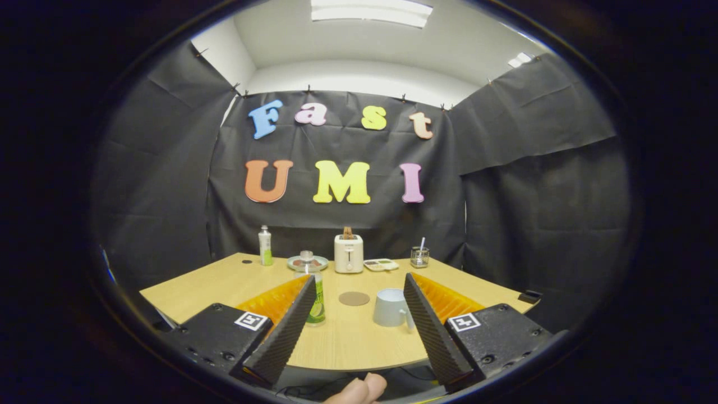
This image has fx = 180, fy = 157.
<question>Any idea how far pixel x=372, y=143 is from the pale grey cup at x=389, y=307?</question>
<answer>roughly 1.087 m</answer>
<question>camera-to-white toaster at x=348, y=253 minus camera-to-round brown coaster at x=354, y=298?</question>
<answer>roughly 0.253 m</answer>
<question>depth from camera for the pale grey cup at x=389, y=307</question>
<answer>roughly 0.334 m</answer>
<question>Is the small tray at x=381, y=264 nearer than 2 m to the camera or not?</question>
<answer>yes</answer>
<question>Give an estimate of the distance between pixel x=438, y=136 and the small tray at x=381, y=264.</question>
<answer>roughly 1.141 m</answer>
<question>Which is nearest the camera out of pixel x=399, y=100 and pixel x=368, y=340?</question>
<answer>pixel x=368, y=340</answer>
<question>I want to know how far pixel x=477, y=221 is from the camera.</question>
<answer>roughly 1.069 m</answer>
